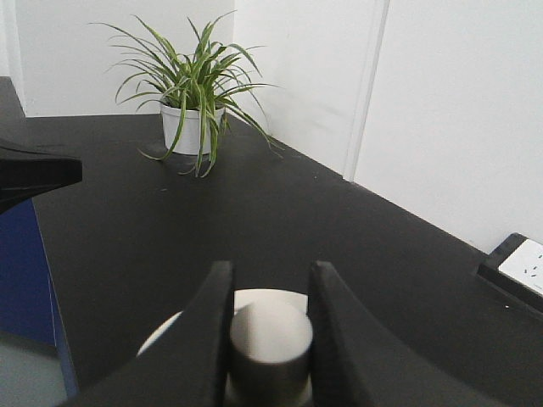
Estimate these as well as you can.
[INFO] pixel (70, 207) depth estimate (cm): 80.6
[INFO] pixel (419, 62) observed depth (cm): 89.9
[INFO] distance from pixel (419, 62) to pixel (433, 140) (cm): 17.1
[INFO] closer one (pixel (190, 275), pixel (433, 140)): pixel (190, 275)
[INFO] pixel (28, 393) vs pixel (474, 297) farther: pixel (28, 393)
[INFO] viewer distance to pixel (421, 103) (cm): 90.9
